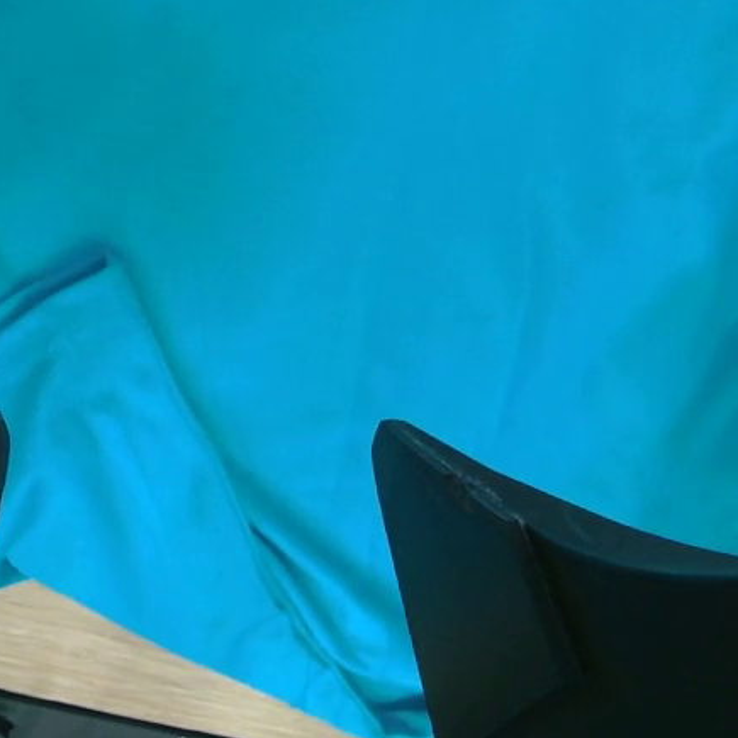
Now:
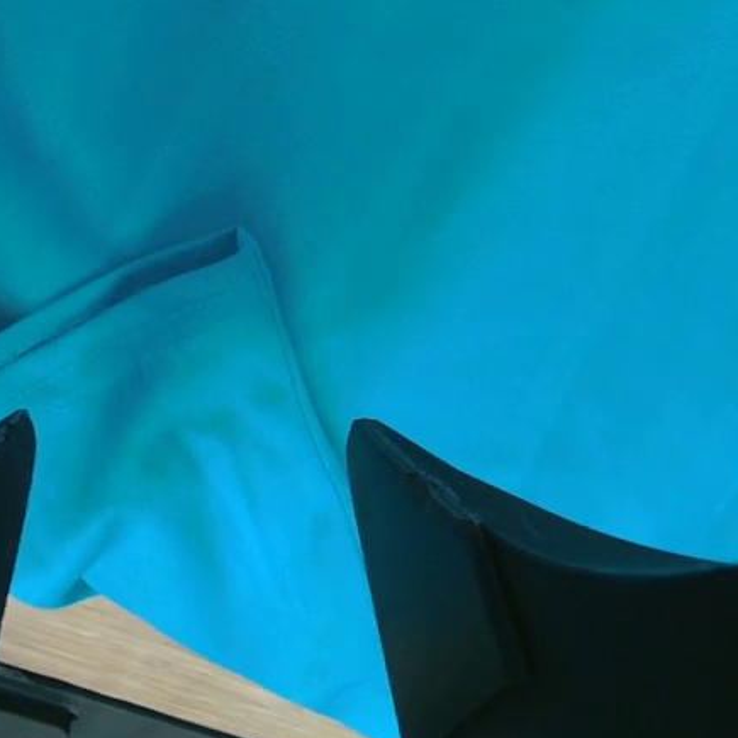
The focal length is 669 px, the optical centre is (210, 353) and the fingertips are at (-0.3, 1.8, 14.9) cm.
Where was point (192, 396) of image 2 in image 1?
[86, 382]
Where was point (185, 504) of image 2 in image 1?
[89, 472]
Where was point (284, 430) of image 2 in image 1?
[160, 406]
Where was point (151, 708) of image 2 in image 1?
[83, 706]
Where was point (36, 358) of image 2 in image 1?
out of view
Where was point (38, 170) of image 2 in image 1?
out of view
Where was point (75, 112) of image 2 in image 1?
out of view
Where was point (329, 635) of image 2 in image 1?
[219, 584]
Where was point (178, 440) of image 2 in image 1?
[79, 417]
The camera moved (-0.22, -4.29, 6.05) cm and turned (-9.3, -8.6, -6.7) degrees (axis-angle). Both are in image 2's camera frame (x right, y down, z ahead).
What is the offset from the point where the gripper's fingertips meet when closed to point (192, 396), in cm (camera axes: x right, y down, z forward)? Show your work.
Match in image 1: (86, 382)
Lens distortion: small
Corrected for the turn = (86, 382) rotated by (9.3, 8.6, 6.7) degrees = (191, 265)
Disparity in y = 265 - 396 = -131 px
Pixels from centre = 265 - 353 = -88 px
Depth = (focal length * move down - pixels from centre * move ahead) / disparity = (669 * (-4.29) - (-88) * 6.05) / (-131) = (-2870.01 - (-532.4)) / (-131) = -2337.61 / (-131) = 17.8 cm
Right of the camera = (x - centre x) * depth / focal length = (192 - 210) * 17.8 / 669 = -0.5 cm
Down from the camera = (y - centre y) * depth / focal length = (396 - 353) * 17.8 / 669 = 1.1 cm
From the fingertips = (right, down, depth) - fingertips = (-0.5, 1.1, 17.8) - (-0.3, 1.8, 14.9) = (-0.2, -0.7, 2.9) cm
Would closing now pinch that exact spot? no
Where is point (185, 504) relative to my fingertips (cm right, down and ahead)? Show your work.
Match in image 1: (89, 472)
Lens distortion: small
Corrected for the turn = (89, 472) rotated by (9.3, 8.6, 6.7) degrees = (185, 353)
Disparity in y = 353 - 504 = -151 px
Pixels from centre = 353 - 353 = 0 px
Depth = (focal length * move down - pixels from centre * move ahead) / disparity = (669 * (-4.29) - 0 * 6.05) / (-151) = (-2870.01 - 0) / (-151) = -2870.01 / (-151) = 19.0 cm
Right of the camera = (x - centre x) * depth / focal length = (185 - 210) * 19.0 / 669 = -0.7 cm
Down from the camera = (y - centre y) * depth / focal length = (504 - 353) * 19.0 / 669 = 4.3 cm
From the fingertips = (right, down, depth) - fingertips = (-0.7, 4.3, 19.0) - (-0.3, 1.8, 14.9) = (-0.4, 2.5, 4.1) cm
Would closing now pinch that exact spot? no
